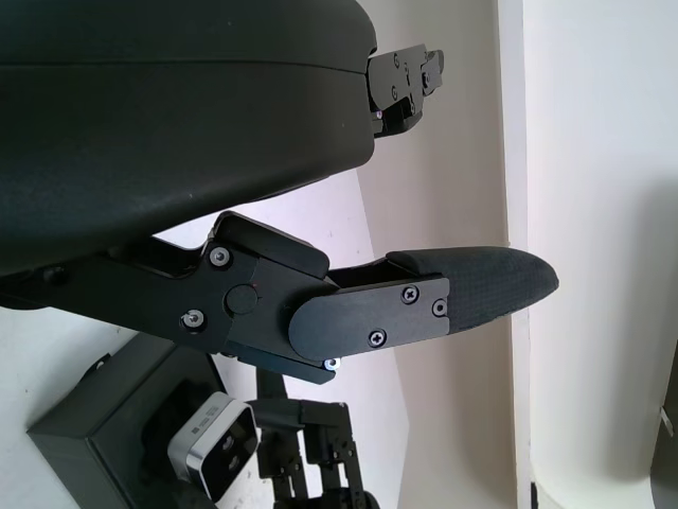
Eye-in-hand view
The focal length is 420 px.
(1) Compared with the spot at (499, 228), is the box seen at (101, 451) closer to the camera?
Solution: Yep
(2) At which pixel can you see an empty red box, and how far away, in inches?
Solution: I can't find the empty red box in this picture.
